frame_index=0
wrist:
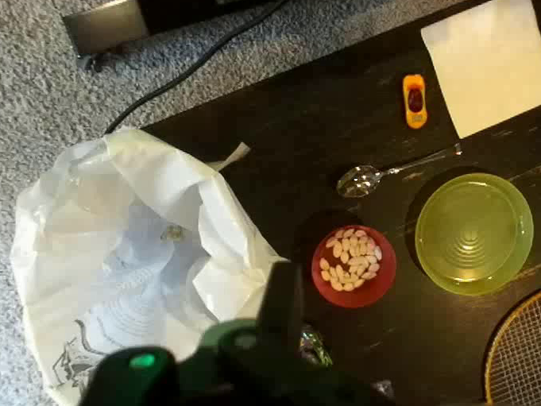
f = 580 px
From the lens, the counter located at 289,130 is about 82cm away.
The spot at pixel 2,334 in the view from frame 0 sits 126cm from the camera.
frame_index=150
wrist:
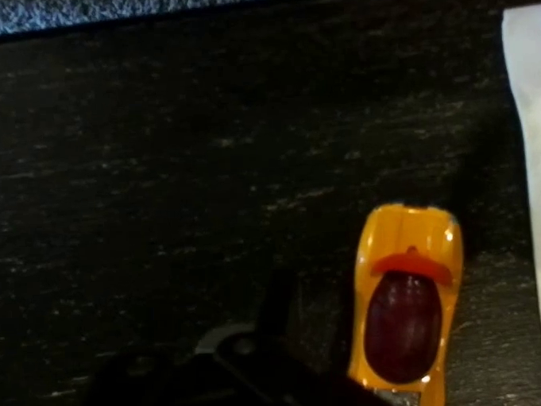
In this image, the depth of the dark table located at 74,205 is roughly 19cm.
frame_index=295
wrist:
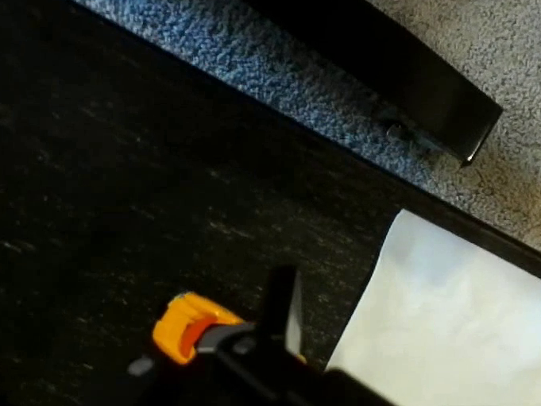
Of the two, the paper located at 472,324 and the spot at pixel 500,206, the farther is the spot at pixel 500,206.
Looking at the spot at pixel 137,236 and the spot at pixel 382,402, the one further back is the spot at pixel 137,236.
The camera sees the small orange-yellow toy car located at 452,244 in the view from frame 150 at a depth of 16cm.
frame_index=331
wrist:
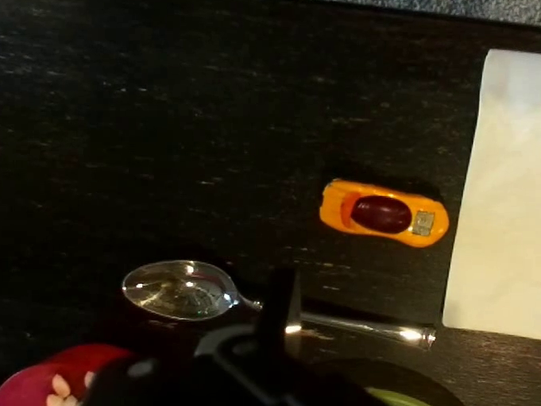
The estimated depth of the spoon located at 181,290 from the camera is 37cm.
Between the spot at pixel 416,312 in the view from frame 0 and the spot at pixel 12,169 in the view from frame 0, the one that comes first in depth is the spot at pixel 416,312 in the view from frame 0.
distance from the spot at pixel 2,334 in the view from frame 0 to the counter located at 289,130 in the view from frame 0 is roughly 81cm
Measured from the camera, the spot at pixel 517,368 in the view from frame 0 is 87cm away.
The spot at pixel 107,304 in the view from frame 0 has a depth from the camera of 69cm.
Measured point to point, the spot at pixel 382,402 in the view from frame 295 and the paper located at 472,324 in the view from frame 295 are 21cm apart.
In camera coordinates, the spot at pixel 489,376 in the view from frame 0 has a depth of 87cm.
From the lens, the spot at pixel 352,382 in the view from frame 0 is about 9cm away.
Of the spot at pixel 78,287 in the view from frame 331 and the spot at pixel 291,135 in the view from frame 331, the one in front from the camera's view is the spot at pixel 291,135 in the view from frame 331.
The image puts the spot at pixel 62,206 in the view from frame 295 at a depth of 28cm.
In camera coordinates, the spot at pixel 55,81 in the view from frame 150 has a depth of 19cm.
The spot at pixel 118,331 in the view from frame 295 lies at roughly 28cm from the camera.
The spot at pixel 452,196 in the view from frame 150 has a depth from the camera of 17cm.
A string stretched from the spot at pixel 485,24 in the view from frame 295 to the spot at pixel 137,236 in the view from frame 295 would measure 58cm.
